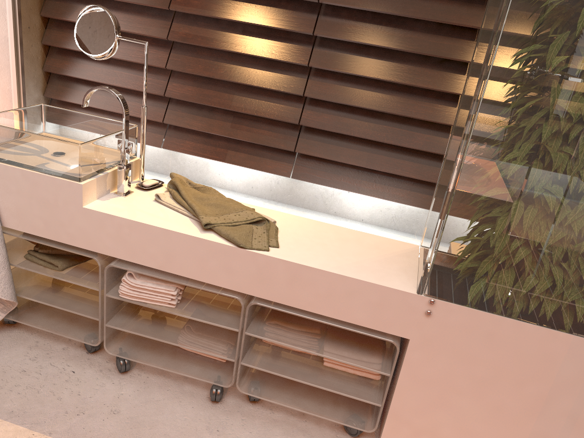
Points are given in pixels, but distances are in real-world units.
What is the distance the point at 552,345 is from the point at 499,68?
29.8 inches

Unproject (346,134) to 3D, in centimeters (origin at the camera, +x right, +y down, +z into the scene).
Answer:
(36, -55, 331)

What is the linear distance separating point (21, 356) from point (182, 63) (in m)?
2.25

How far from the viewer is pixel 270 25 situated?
10.4 feet

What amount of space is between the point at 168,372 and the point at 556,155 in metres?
1.45

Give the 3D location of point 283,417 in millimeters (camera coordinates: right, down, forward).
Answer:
(-28, 685, 1742)

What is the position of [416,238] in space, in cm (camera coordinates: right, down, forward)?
(87, 14, 355)

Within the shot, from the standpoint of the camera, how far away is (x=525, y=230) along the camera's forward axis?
1288 millimetres

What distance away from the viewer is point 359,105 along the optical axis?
126 inches

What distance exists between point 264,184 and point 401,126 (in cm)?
109

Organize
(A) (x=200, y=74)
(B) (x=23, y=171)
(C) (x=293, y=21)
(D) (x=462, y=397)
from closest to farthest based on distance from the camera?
1. (D) (x=462, y=397)
2. (B) (x=23, y=171)
3. (C) (x=293, y=21)
4. (A) (x=200, y=74)

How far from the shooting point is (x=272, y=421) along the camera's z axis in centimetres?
172

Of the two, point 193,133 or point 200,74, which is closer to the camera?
point 200,74

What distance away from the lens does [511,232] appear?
4.26 ft

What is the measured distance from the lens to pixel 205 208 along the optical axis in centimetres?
169

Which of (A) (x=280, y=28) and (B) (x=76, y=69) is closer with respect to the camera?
(A) (x=280, y=28)

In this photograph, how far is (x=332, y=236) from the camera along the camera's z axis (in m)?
1.70

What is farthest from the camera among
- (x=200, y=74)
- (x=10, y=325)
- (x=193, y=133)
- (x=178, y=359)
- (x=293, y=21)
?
(x=193, y=133)

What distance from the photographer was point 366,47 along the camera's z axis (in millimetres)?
3167

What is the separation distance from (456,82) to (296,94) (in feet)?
3.35

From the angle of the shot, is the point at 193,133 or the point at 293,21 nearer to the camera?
the point at 293,21

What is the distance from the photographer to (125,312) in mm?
1830

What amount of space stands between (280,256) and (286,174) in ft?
6.68
